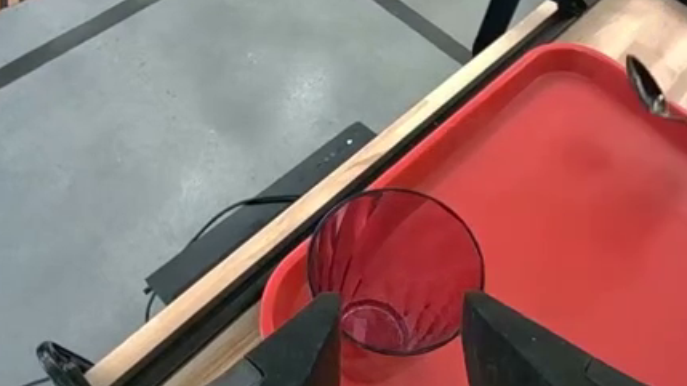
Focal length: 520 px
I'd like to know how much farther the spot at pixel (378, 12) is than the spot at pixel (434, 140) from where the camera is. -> 139.0 centimeters
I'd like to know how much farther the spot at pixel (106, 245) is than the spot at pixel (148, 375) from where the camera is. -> 101.5 centimeters
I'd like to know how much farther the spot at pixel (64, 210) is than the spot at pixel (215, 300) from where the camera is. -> 103.5 centimeters
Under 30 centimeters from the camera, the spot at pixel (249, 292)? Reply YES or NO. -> NO
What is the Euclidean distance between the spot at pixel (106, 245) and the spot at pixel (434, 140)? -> 116.7 centimeters
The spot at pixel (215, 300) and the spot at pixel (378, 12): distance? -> 165.1 centimeters
